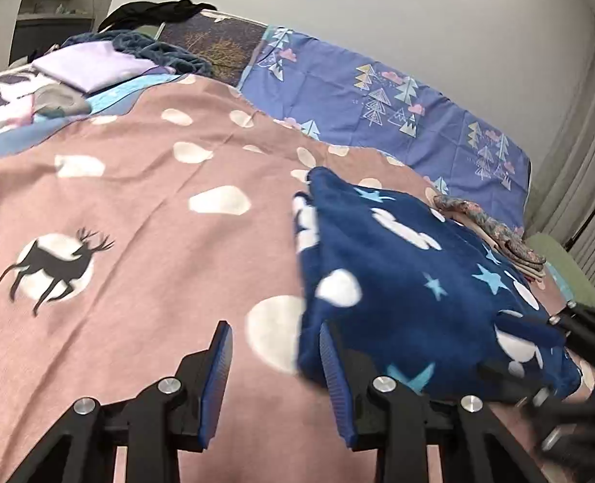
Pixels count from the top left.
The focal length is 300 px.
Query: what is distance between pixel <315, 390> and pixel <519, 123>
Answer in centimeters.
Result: Around 175.5 centimeters
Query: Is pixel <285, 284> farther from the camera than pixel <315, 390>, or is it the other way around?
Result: Pixel <285, 284>
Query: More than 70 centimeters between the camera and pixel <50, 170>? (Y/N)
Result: N
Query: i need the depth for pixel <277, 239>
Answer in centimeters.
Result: Around 33.8 centimeters
